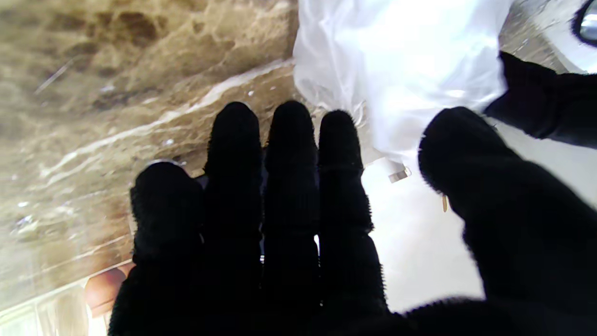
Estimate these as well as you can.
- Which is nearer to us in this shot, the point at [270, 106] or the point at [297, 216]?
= point at [297, 216]
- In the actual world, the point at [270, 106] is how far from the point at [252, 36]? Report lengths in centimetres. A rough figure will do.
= 6
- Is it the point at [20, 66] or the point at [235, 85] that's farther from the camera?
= point at [235, 85]
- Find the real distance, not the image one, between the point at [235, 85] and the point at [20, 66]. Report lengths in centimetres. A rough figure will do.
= 7
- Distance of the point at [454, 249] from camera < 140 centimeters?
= yep
